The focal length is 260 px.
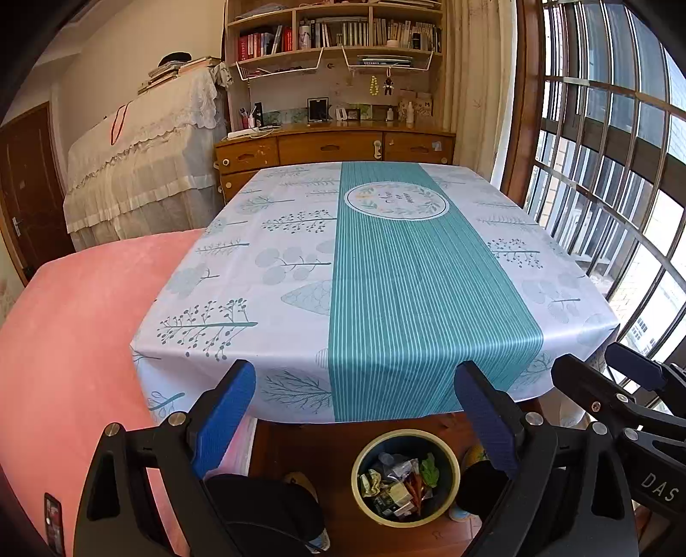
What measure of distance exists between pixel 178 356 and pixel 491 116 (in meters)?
1.036

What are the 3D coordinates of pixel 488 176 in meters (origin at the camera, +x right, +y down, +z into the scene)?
(0.497, -0.425, 0.808)

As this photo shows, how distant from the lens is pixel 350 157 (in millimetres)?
1112

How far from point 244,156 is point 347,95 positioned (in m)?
0.771

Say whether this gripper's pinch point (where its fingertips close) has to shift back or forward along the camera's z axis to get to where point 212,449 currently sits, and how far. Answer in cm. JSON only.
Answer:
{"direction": "back", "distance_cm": 6.4}

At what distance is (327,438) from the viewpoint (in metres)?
0.729

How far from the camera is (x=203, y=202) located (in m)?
1.188

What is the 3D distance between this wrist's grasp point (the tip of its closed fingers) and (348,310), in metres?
0.132

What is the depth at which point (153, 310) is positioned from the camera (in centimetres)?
26.0

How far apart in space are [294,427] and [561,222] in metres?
1.156

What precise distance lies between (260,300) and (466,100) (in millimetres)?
1078

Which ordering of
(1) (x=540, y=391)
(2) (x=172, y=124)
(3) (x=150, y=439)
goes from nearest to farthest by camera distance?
(3) (x=150, y=439) < (1) (x=540, y=391) < (2) (x=172, y=124)

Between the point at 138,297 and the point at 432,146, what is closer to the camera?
the point at 138,297

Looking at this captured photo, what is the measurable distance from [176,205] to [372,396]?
4.668 feet

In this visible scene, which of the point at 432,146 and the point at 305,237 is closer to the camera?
the point at 305,237

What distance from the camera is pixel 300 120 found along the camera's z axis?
1400 mm

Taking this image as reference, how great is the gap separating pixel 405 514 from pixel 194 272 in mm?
646

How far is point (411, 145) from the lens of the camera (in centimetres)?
105.6

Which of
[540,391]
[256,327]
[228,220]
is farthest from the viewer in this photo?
[228,220]

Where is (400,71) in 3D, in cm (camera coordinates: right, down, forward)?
(25.1, -118.2, 102.7)

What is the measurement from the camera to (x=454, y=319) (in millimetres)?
248

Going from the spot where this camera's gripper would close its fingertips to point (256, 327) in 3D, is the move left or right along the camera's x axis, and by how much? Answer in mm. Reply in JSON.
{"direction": "left", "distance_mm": 95}

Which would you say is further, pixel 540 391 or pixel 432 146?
pixel 432 146

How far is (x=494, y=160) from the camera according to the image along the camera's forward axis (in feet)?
2.475

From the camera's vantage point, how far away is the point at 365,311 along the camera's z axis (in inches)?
10.24

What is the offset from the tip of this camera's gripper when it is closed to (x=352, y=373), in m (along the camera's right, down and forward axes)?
(-0.001, 0.038, 0.098)

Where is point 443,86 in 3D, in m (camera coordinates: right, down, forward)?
(0.472, -1.076, 1.007)
